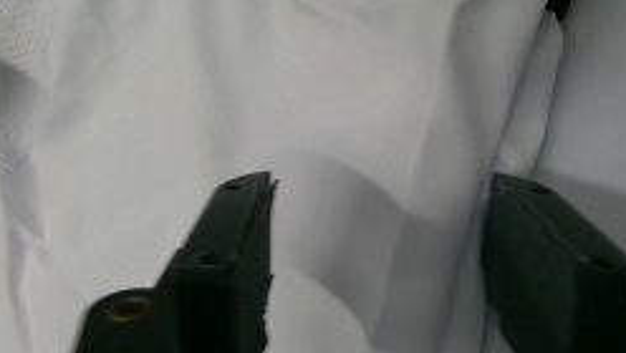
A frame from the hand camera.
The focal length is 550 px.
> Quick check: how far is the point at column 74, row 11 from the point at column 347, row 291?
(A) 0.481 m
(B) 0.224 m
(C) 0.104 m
C
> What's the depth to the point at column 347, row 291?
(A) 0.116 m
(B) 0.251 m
A
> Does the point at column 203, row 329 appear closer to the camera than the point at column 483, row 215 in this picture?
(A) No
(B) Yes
B
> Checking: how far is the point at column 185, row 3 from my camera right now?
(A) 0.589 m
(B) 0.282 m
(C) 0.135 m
C
